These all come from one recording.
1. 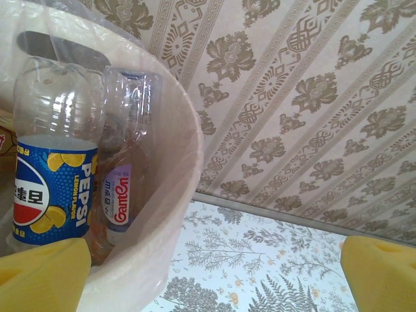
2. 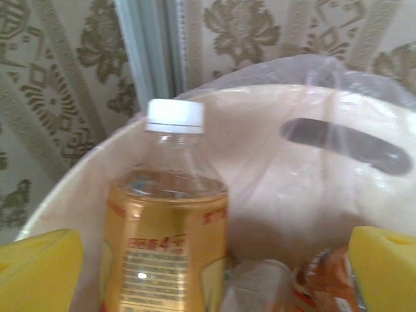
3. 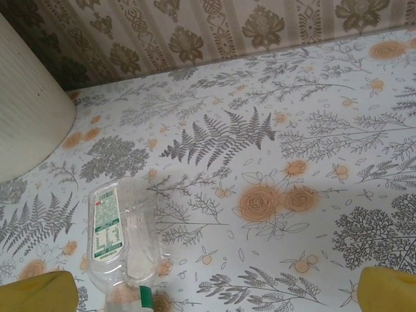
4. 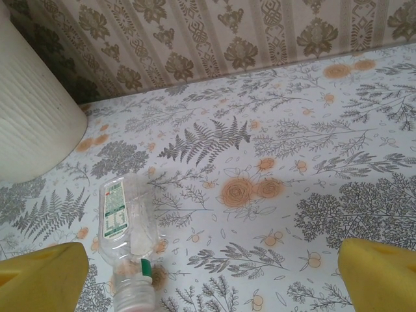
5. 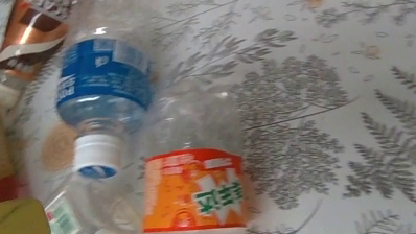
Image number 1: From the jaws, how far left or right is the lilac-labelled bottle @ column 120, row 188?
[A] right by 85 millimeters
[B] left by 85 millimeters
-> [B]
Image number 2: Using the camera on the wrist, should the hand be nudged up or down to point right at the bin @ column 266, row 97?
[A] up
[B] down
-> [A]
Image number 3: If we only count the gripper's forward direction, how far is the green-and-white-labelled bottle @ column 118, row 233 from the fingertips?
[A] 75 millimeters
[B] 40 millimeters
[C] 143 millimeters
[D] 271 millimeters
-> [C]
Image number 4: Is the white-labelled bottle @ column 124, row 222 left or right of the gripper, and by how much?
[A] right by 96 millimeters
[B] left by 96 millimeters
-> [B]
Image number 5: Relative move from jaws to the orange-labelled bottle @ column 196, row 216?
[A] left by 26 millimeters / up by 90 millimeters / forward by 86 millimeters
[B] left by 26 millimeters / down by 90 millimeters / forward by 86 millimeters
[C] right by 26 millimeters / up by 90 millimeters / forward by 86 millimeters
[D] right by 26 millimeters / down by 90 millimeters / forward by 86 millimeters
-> [B]
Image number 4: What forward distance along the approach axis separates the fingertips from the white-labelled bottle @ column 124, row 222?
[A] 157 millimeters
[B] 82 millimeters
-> [A]
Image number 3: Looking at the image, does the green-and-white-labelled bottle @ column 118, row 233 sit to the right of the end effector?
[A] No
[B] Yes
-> [A]
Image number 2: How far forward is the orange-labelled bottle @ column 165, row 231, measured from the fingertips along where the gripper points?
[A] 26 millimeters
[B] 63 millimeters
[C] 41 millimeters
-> [A]
